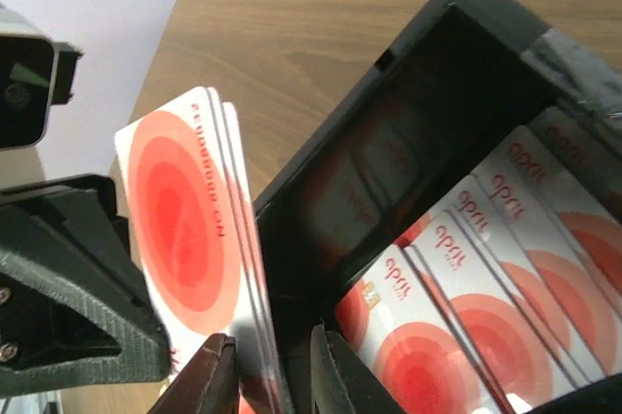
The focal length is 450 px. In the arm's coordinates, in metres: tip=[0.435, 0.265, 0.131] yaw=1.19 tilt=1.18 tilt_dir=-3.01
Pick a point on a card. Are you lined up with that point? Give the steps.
Card: at (524, 367)
Spot straight below the gripper: (274, 357)
Gap right in the image ≈ 0.008 m
Gap up in the image ≈ 0.003 m
Image right, in the arm's axes = (cos(yaw), sin(yaw)) = (cos(1.19), sin(1.19)) = (0.372, 0.928)
Image up, in the arm's axes = (-sin(yaw), cos(yaw)) = (-0.928, 0.372)
Move = gap right × image right + gap up × image up = 0.008 × (0.372, 0.928) + 0.003 × (-0.928, 0.372) = (0.000, 0.009) m
New position = tip + move = (0.435, 0.265) + (0.000, 0.009) = (0.435, 0.274) m
Length of the move = √(0.000² + 0.009²) = 0.009 m
Lined up (within 0.02 m)? 0.009 < 0.02, so yes
